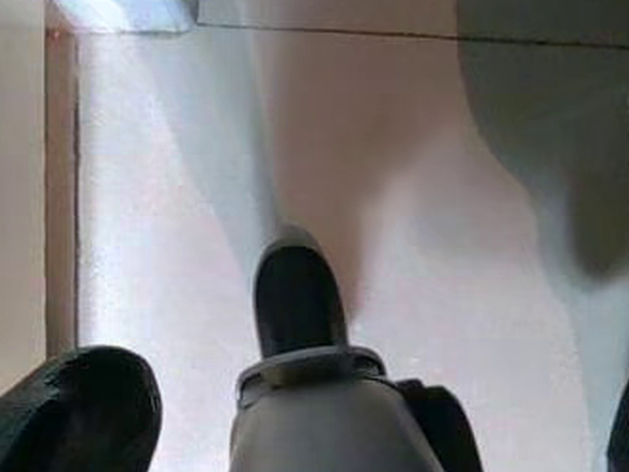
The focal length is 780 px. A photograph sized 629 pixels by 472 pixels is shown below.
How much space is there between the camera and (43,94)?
0.572 m

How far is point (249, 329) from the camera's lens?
0.602 meters

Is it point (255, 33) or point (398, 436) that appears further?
point (255, 33)

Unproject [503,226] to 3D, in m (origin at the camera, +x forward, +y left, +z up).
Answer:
(0.607, -0.148, 0.007)

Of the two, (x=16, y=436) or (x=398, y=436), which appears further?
(x=398, y=436)

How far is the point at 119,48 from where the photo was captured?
587mm

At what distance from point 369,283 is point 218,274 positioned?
0.117m

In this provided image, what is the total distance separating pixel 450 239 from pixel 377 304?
0.076 metres

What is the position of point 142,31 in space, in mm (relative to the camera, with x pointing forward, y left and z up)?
(587, 125, 148)

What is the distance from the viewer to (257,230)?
599 millimetres

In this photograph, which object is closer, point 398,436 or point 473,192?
point 398,436

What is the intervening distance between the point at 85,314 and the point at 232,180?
151 mm

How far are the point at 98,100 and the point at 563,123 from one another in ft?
1.152

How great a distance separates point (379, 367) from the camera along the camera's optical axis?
0.956 ft

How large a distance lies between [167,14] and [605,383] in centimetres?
43.5

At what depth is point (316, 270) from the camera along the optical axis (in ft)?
1.931

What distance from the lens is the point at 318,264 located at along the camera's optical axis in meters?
0.592

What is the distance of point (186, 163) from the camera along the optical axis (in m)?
0.594

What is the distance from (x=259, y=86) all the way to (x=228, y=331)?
187 millimetres

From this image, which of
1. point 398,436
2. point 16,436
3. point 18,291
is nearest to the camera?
point 16,436

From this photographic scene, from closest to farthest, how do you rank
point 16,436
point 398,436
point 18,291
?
1. point 16,436
2. point 398,436
3. point 18,291

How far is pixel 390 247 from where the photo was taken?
0.605 metres

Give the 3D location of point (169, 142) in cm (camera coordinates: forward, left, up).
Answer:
(59.3, 10.8, 6.9)
